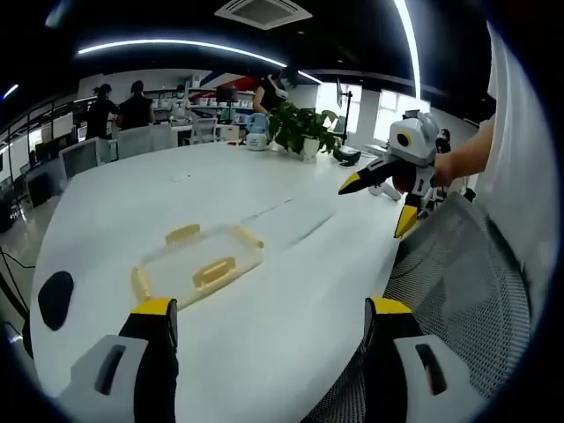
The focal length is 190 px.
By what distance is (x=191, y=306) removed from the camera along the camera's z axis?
183 mm

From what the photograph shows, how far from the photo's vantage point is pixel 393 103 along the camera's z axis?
4062 millimetres

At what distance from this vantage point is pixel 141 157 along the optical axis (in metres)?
0.77

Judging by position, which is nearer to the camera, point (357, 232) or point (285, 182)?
point (357, 232)

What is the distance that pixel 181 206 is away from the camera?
0.37m

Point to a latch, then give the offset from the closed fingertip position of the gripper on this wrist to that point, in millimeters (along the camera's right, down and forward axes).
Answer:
(214, 272), offset (-73, 19, 80)

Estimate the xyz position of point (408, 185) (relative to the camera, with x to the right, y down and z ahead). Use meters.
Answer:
(0.231, -0.051, 0.272)

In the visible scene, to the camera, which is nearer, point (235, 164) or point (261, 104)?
point (235, 164)

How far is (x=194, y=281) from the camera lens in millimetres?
190

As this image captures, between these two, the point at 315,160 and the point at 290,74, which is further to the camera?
the point at 290,74

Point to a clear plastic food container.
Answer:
[201, 262]

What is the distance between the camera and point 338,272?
0.863 ft

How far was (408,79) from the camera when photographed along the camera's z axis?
305.3cm

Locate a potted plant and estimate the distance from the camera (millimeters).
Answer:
(300, 131), 802 millimeters

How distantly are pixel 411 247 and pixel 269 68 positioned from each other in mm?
5929

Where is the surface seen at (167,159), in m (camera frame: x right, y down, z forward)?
(-0.516, -0.256, 0.732)

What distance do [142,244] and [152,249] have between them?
1.11 inches

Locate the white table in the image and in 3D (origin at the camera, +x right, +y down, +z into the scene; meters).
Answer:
[265, 185], at (-0.038, -0.083, 0.535)

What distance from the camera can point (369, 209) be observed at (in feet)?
1.59

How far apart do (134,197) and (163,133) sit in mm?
980

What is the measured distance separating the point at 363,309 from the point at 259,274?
0.492 ft
